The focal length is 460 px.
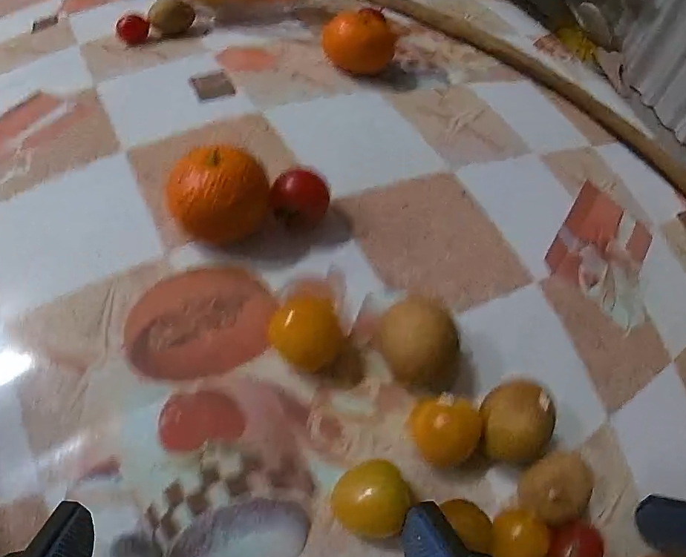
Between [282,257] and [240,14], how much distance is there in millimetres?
189

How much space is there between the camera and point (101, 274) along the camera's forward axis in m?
0.146

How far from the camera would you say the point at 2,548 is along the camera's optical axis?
89 mm

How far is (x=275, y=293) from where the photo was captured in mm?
154

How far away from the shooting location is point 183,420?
0.125 metres

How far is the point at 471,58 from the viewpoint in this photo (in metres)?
0.283

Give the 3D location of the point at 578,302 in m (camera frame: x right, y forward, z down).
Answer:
(0.104, 0.183, 0.005)

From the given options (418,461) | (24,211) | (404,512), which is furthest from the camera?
(24,211)

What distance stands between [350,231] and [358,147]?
0.051m

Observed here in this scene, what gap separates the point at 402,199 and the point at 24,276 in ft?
0.498

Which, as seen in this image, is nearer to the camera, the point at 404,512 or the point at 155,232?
the point at 404,512

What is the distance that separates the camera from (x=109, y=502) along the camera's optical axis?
107 mm

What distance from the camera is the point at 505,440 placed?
12.4cm

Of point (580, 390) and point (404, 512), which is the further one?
point (580, 390)

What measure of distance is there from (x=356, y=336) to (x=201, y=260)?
0.196ft

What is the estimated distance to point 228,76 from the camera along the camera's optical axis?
0.220 meters

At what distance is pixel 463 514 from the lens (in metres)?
0.114

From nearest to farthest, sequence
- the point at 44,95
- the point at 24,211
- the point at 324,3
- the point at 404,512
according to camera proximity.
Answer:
the point at 404,512 → the point at 24,211 → the point at 44,95 → the point at 324,3

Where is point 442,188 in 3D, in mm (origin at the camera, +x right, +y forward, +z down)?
(45, 199, -41)

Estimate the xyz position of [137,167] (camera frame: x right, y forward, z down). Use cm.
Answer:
(-8.3, 17.6, -5.0)

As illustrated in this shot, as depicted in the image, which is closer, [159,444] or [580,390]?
[159,444]

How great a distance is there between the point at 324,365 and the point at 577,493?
8.9cm
